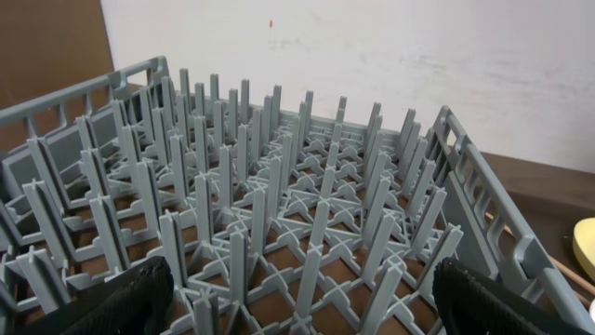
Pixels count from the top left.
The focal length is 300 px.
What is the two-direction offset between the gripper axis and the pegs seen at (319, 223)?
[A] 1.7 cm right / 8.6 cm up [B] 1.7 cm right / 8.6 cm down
B
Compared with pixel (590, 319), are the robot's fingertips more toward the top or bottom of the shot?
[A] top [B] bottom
A
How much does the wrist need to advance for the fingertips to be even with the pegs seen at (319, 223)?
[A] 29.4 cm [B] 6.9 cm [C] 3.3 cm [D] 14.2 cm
D
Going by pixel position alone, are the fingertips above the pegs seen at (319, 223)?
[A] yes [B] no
B
